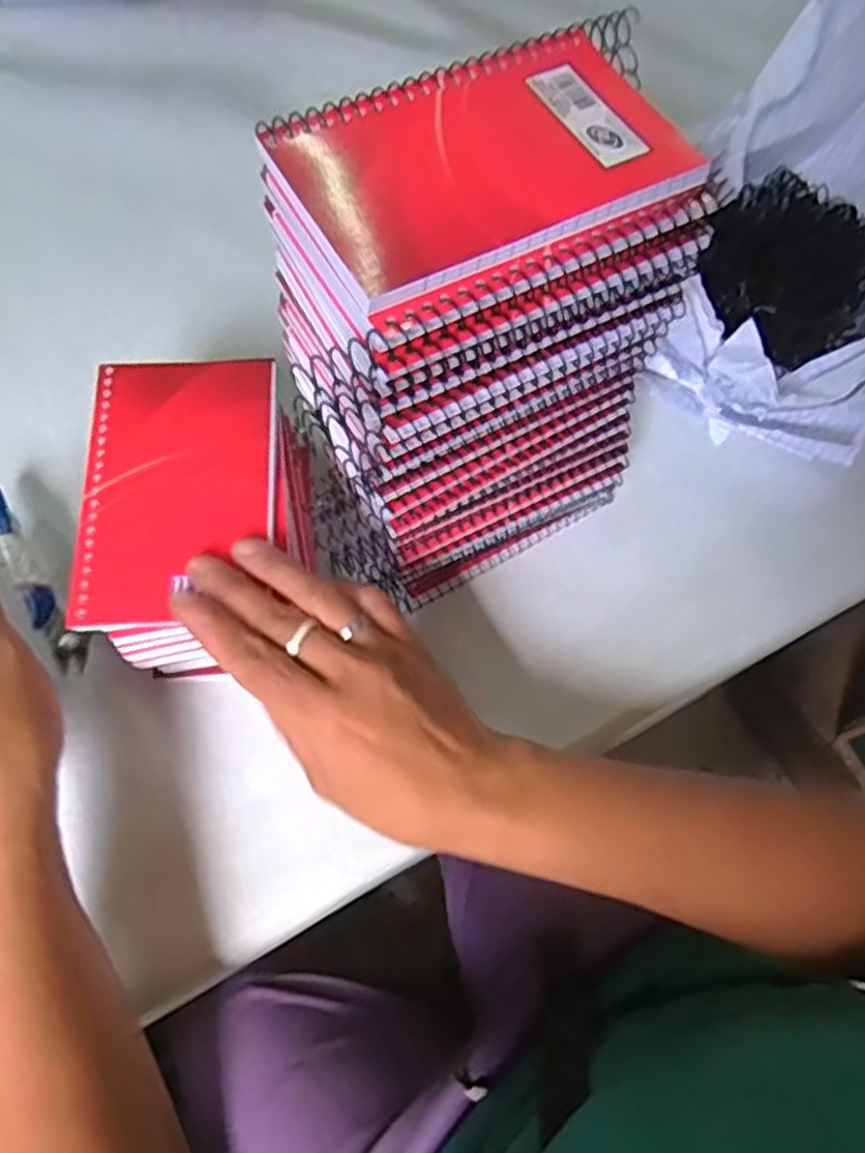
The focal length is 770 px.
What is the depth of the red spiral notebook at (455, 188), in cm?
25.6
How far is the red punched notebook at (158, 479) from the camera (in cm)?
34.1
